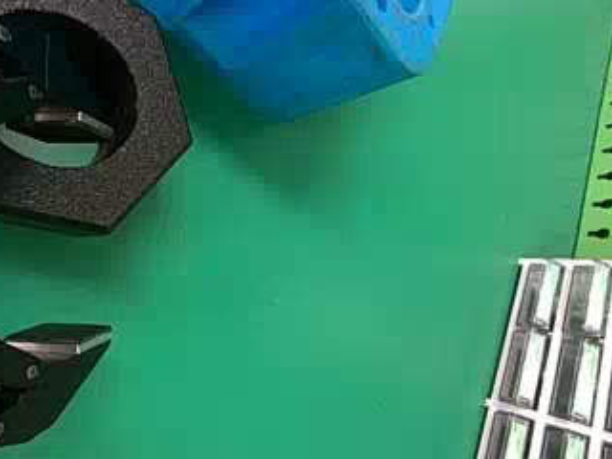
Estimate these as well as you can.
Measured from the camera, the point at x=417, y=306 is 34.6 cm away.
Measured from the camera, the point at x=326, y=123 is 28.3 cm away.
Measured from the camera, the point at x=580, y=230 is 60.8 cm away.
